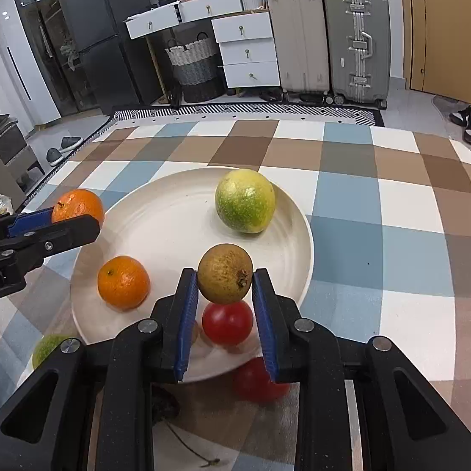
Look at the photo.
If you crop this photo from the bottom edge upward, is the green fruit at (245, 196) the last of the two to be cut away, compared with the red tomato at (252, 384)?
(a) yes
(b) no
(a)
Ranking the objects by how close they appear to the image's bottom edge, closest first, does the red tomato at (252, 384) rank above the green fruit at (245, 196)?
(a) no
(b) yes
(b)
